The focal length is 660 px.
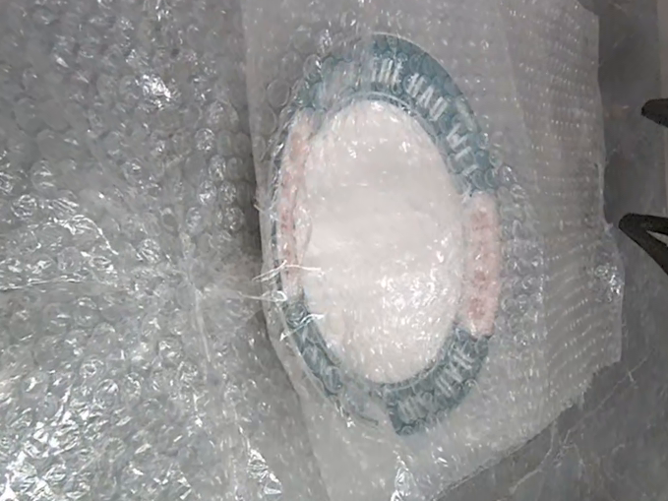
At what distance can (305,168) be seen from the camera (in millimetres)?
301

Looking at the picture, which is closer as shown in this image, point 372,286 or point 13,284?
point 13,284

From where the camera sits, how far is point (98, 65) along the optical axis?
0.230 metres

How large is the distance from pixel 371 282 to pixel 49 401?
16.6cm

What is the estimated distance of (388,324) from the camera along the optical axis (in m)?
0.334

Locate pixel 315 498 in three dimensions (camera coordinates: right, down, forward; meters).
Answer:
(-0.010, 0.104, 0.292)

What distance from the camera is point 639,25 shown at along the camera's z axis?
25.15 inches

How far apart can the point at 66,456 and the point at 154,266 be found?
0.070 metres

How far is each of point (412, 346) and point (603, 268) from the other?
0.840ft

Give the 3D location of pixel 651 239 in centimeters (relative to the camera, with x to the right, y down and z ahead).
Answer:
(22.1, -0.6, 49.2)

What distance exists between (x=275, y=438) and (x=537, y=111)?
297mm

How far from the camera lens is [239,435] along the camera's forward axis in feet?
0.863

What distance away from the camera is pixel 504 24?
44.2cm

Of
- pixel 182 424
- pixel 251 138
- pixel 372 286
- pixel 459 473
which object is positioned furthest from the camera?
pixel 459 473

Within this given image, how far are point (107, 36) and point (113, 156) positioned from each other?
0.040 meters

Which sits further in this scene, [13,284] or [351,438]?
[351,438]

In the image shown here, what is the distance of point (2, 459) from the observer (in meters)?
0.196

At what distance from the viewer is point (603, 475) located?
524 mm

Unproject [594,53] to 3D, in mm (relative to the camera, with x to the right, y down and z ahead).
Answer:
(200, -143, 548)

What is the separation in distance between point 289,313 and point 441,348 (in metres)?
0.113

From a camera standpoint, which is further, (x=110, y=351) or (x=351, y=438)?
(x=351, y=438)

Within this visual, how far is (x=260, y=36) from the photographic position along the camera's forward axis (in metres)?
0.286

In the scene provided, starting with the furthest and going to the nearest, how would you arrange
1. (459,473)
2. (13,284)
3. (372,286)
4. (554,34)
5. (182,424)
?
(554,34)
(459,473)
(372,286)
(182,424)
(13,284)
